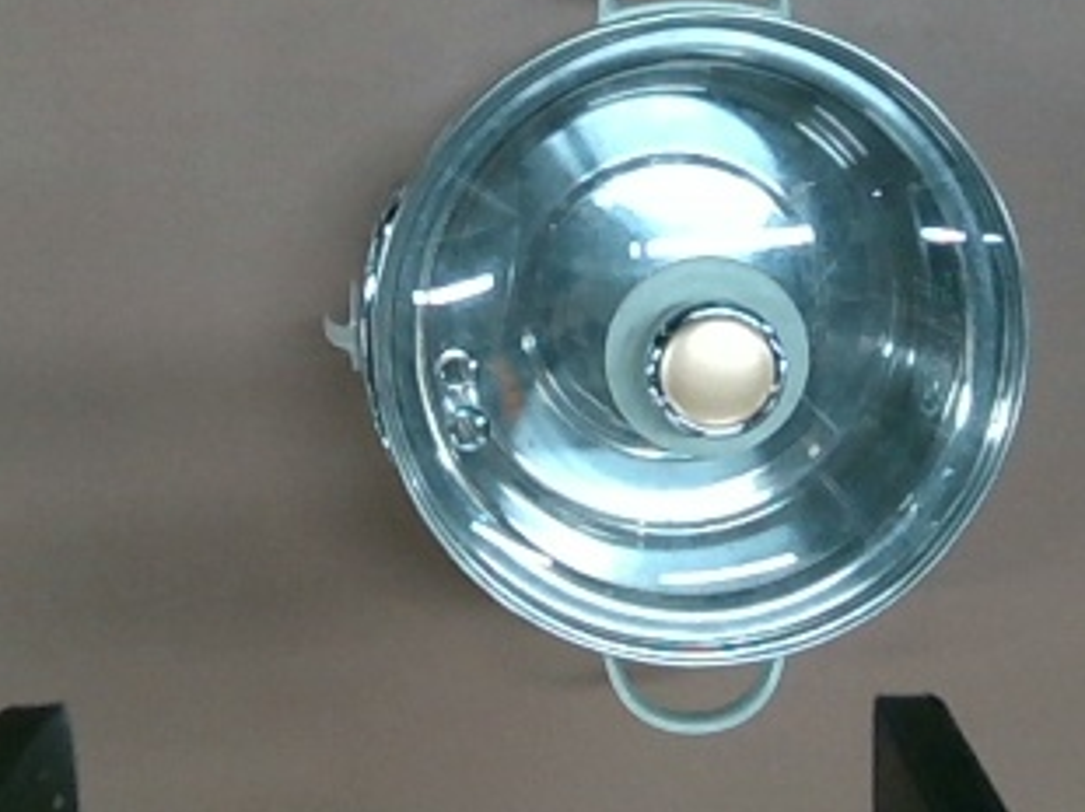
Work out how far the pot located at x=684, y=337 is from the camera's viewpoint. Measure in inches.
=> Around 17.7 in.
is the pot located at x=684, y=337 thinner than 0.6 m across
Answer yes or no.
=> yes
